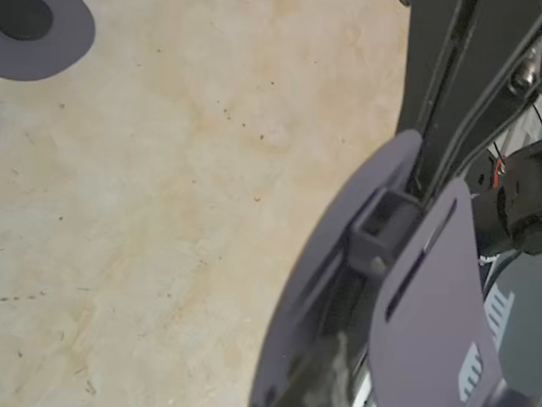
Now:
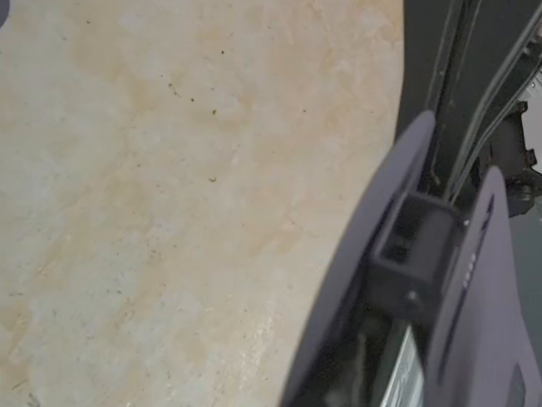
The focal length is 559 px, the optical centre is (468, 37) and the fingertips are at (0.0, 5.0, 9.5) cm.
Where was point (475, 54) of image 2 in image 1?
[458, 89]
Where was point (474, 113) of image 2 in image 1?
[453, 135]
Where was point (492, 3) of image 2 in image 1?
[475, 51]
